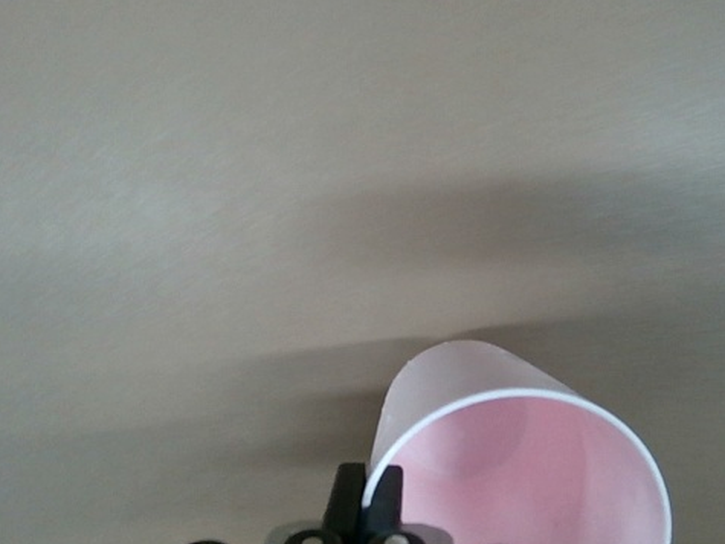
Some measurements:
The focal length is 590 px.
[request] What's the z-distance of the cup @ (525,483) from the camera, in m? Just the number.
[reply] 0.203
[request] How far does the cup @ (525,483) sit from the spot at pixel (373,332), in m? Just the number.
[reply] 0.078
[request] Depth of the spot at pixel (583,84) from the viewer, in m? Just the number.
[reply] 0.216
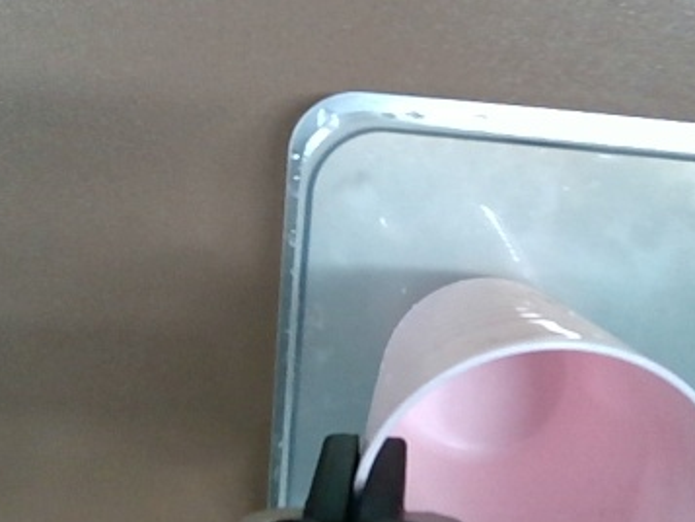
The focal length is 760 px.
[request] What's the z-distance of the scale @ (532,238) from the camera, in m? Just the number.
[reply] 0.209
[request] How far does the pink cup @ (561,472) sit from the scale @ (532,238), in m? Just the number.
[reply] 0.065
[request] Depth of the pink cup @ (561,472) from the viewer, in m? Just the number.
[reply] 0.207
